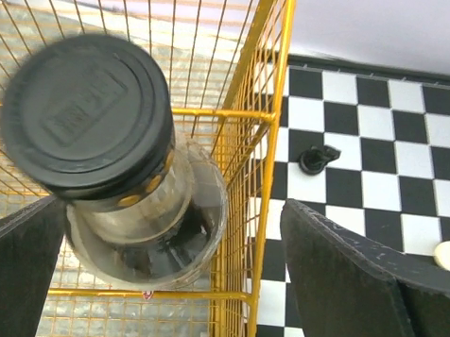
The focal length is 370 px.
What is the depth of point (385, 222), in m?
0.335
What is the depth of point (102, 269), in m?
0.137
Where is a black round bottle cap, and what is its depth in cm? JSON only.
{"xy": [86, 120], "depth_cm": 6.6}
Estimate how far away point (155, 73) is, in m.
0.070
